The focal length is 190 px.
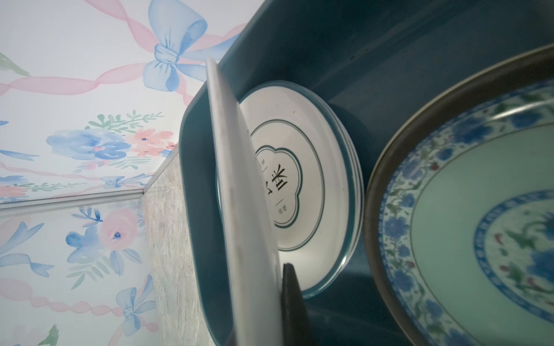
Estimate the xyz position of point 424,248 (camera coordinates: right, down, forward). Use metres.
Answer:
(0.093, 0.041, 0.113)

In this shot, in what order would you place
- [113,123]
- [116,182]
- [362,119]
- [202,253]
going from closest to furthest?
[362,119], [202,253], [113,123], [116,182]

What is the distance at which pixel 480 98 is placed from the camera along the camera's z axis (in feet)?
0.301

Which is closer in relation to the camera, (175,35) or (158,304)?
(175,35)

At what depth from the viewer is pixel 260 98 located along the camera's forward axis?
18.2 cm

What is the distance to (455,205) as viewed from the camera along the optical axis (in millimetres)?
103

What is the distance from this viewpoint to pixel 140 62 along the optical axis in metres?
0.259

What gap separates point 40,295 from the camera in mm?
576

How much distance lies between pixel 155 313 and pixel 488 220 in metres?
0.955

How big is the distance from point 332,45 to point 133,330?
96.2 centimetres

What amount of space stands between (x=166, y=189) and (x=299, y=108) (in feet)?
1.581

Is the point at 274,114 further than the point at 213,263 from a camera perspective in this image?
No

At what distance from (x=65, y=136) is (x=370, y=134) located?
50.6 cm

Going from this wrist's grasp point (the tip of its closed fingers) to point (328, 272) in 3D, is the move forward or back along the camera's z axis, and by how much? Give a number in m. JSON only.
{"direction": "forward", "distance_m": 0.043}

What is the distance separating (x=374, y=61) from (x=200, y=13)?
196 millimetres

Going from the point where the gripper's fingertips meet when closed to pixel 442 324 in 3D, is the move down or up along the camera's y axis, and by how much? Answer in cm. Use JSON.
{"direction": "down", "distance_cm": 2.6}

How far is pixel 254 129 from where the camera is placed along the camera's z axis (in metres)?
0.199

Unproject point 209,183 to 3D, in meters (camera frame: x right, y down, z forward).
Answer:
(-0.073, 0.012, 0.258)

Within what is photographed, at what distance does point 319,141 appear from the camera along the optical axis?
140 mm

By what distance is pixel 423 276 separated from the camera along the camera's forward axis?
4.43 inches

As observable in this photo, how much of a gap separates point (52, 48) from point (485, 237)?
1.323 feet

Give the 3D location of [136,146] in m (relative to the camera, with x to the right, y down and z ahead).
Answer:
(-0.302, -0.058, 0.458)

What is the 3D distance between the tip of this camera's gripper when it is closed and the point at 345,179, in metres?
0.076

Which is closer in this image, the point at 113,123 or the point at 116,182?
the point at 113,123

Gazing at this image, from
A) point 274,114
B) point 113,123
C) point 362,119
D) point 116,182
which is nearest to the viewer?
point 362,119

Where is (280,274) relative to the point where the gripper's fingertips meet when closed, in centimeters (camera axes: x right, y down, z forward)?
(0.7, -0.3, 0.1)

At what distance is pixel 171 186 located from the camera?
0.492 metres
